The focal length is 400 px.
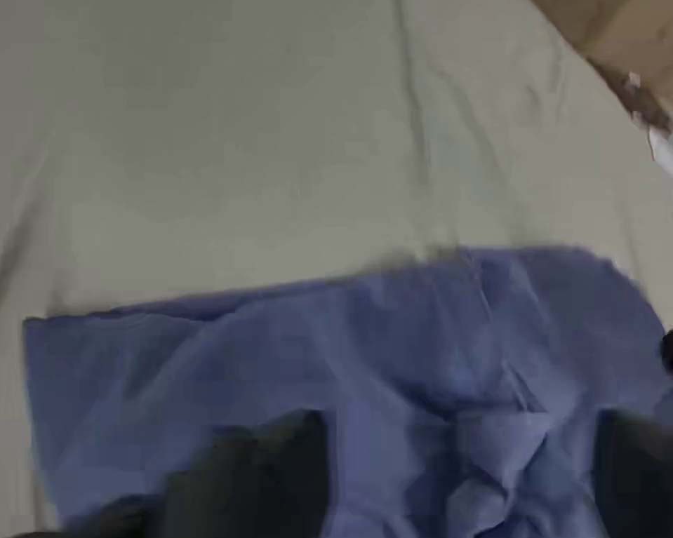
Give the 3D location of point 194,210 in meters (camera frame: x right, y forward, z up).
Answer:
(-0.082, 0.220, 0.031)

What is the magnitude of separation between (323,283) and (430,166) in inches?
5.14

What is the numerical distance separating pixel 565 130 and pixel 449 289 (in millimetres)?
305

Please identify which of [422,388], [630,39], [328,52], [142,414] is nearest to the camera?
[142,414]

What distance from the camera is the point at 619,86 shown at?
1.824 ft

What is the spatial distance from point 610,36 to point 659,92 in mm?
305

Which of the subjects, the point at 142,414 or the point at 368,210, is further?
the point at 368,210

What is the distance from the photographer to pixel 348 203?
25.1cm

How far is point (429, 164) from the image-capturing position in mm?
287

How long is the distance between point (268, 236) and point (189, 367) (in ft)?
0.283

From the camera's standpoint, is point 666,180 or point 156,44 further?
point 666,180

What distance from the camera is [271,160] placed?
0.248 m

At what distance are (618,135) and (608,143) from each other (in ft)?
0.189

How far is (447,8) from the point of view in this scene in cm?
43.4

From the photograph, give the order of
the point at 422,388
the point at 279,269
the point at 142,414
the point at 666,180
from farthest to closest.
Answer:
the point at 666,180, the point at 279,269, the point at 422,388, the point at 142,414

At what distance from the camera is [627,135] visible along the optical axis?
1.501ft

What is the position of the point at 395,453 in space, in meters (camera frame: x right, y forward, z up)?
(0.024, 0.179, -0.089)

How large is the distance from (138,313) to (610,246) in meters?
0.383

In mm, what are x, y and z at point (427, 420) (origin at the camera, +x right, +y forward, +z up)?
(42, 189, -77)

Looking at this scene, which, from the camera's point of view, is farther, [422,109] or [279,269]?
[422,109]

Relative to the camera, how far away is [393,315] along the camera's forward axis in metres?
0.213

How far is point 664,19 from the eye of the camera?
455 millimetres

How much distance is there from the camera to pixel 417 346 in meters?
0.204
